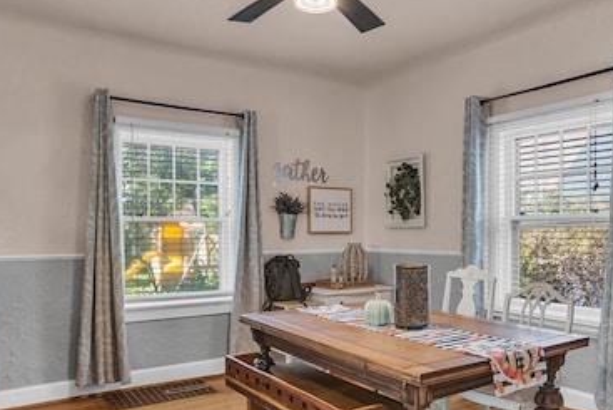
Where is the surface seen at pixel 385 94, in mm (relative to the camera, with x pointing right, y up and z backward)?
(748, 1026, -5043)

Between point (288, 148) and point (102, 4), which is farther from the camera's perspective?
point (288, 148)

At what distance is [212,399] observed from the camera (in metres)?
3.75

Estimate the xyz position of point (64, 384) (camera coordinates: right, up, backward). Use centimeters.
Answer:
(-168, -126, -384)

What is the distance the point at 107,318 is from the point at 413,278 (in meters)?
2.43

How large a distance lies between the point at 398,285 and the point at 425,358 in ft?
1.80

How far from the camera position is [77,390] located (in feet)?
12.7

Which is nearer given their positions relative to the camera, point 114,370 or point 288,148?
point 114,370

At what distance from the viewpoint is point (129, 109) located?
4149 mm

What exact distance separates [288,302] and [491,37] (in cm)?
261

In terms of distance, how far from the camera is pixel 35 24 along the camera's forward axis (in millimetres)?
3874

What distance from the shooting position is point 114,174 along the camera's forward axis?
3.94m

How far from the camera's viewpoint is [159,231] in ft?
14.2

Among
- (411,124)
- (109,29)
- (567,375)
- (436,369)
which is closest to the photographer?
(436,369)

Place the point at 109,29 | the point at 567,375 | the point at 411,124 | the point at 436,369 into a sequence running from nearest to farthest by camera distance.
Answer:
the point at 436,369, the point at 567,375, the point at 109,29, the point at 411,124

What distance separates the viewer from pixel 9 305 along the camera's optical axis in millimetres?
3722

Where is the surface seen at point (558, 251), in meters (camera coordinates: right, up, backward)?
(1.74, -0.32, -3.54)

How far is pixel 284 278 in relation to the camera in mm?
4576

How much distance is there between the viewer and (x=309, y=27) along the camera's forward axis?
151 inches

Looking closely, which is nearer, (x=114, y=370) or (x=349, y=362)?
(x=349, y=362)

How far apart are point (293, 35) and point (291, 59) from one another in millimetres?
525

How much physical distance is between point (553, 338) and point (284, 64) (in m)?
3.29

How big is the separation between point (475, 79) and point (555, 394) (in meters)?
2.62
